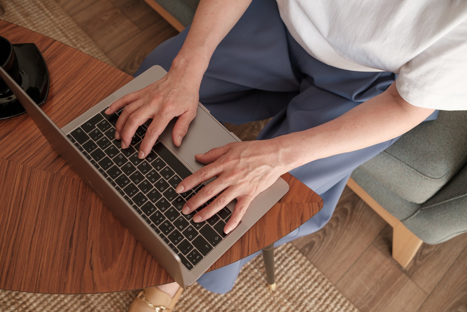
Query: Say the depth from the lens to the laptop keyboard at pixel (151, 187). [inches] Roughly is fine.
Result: 27 in
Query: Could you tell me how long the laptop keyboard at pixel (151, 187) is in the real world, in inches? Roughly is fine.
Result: 11 in
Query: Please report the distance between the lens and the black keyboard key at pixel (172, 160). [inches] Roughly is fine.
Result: 28 in
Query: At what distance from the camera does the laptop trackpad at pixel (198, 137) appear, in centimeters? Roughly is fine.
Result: 73 cm
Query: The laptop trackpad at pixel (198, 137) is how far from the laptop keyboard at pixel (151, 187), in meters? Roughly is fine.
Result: 0.12 m
